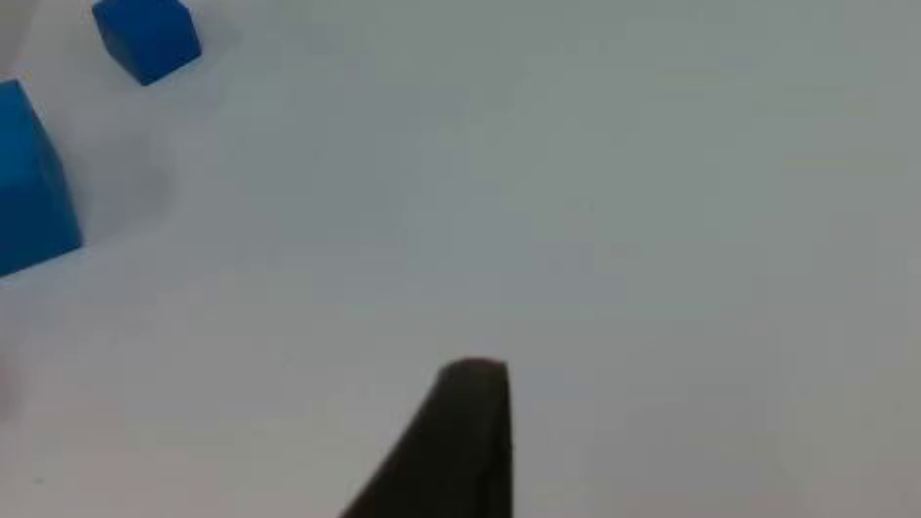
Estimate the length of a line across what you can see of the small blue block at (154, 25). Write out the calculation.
True size: about 3.8 cm
Edges: (110, 50), (187, 7)
Size in pixels = sqrt((187 - 110)^2 + (50 - 7)^2) = 88 px
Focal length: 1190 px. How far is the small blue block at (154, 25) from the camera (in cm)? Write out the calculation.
Distance from the camera = focal length * true size / size in pixels = 1190 * 3.8 / 88 = 51.4 cm
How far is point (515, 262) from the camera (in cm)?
45.7
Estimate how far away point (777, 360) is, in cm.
43.0
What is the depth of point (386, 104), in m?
0.508
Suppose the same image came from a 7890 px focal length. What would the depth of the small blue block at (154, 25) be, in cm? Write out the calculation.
Distance from the camera = focal length * true size / size in pixels = 7890 * 3.8 / 88 = 340.7 cm
